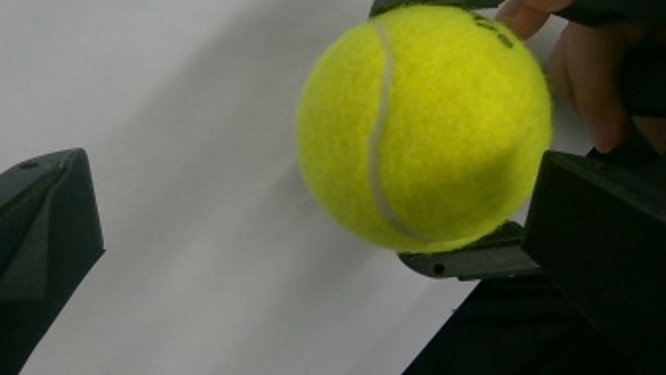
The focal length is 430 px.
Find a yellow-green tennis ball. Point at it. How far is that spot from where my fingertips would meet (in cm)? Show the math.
Where the fingertips would meet: pixel (312, 173), depth ≈ 10.8 cm
Yellow-green tennis ball: pixel (423, 114), depth ≈ 9.5 cm
Ahead = object depth - fingertip depth = 9.5 - 10.8 = -1.3 cm
Right of the fingertips ≈ 2.4 cm
Down from the fingertips ≈ -1.2 cm
Total distance = √(ahead² + right² + down²) = √((-1.3)² + 2.4² + (-1.2)²) = 3.0 cm
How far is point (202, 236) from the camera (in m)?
0.18
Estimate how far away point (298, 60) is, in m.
0.18
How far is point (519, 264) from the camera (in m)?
0.12
